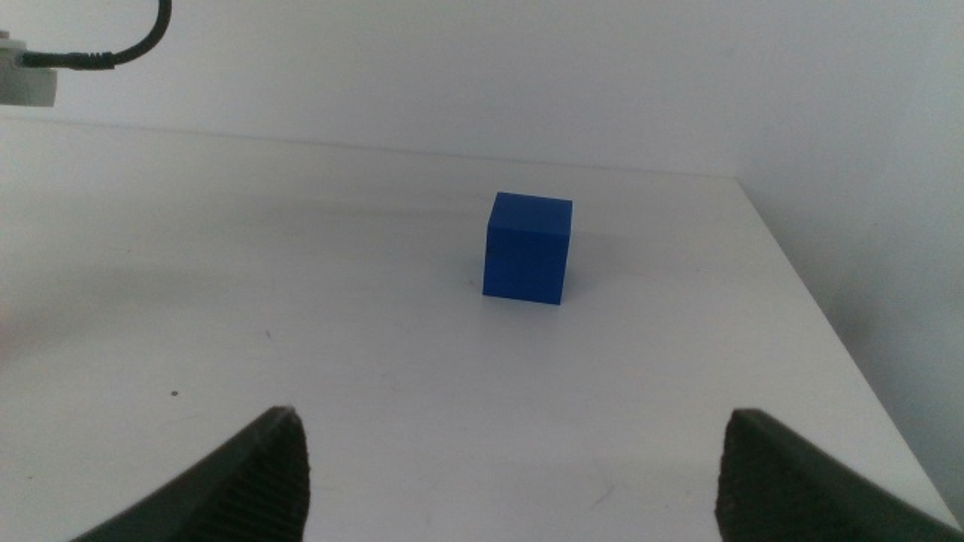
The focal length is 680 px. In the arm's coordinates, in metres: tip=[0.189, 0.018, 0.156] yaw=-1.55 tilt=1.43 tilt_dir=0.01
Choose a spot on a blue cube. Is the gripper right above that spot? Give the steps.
Blue cube: at (529, 247)
Where the gripper would land: below the image
Gap right in the image: about 0.027 m
Gap up in the image: about 0.288 m
Image right, in the arm's axes = (cos(yaw), sin(yaw)) = (cos(-1.55), sin(-1.55)) = (0.021, -1.000)
Image up, in the arm's axes = (-sin(yaw), cos(yaw)) = (1.000, 0.021)
Move = gap right * image right + gap up * image up = 0.027 * (0.021, -1.000) + 0.288 * (1.000, 0.021) = (0.289, -0.021) m
New position = tip + move = (0.189, 0.018) + (0.289, -0.021) = (0.478, -0.003) m
Length of the move = sqrt(0.289^2 + (-0.021)^2) = 0.290 m
Lined up (within 0.02 m)? 0.290 >= 0.02, so no
